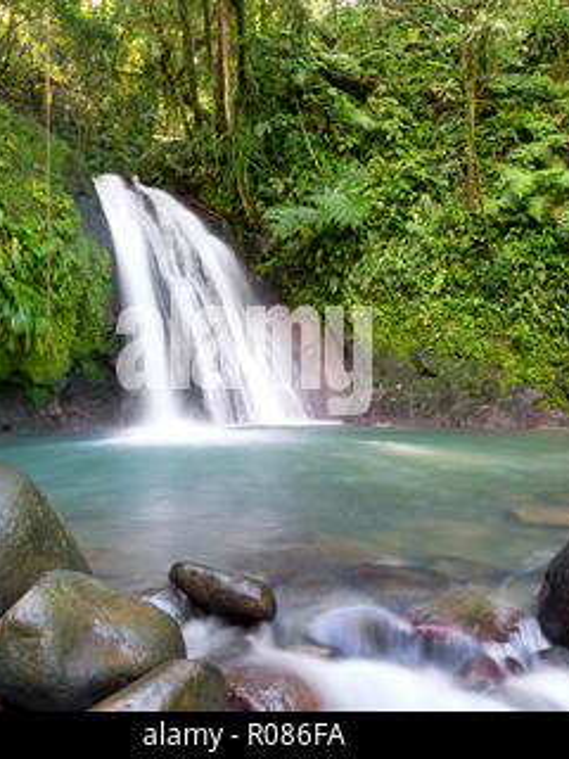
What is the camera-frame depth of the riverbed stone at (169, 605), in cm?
270.1
